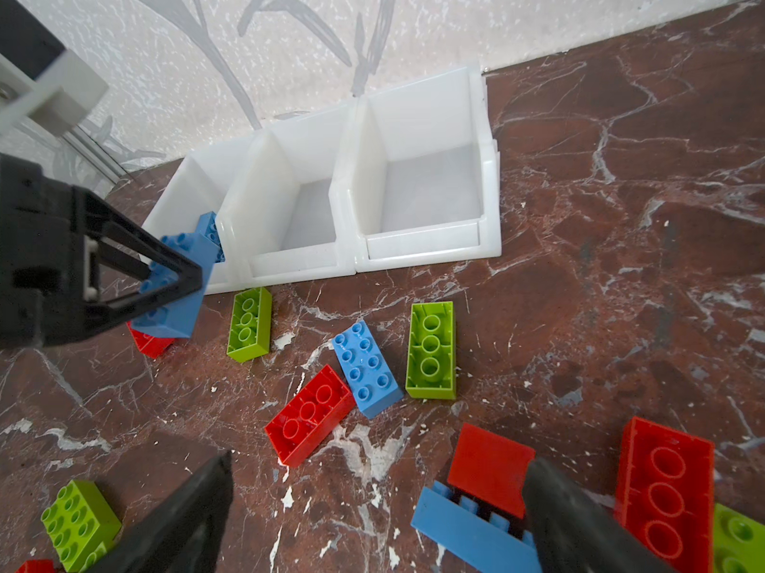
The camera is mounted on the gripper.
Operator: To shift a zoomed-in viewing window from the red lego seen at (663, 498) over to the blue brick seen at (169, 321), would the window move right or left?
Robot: left
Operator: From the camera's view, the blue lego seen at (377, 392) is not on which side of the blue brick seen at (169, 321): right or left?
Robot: left
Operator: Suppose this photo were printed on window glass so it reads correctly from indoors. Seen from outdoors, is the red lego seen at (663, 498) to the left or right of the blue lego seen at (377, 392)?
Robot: left
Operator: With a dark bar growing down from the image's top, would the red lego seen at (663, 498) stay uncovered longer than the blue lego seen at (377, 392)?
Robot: yes
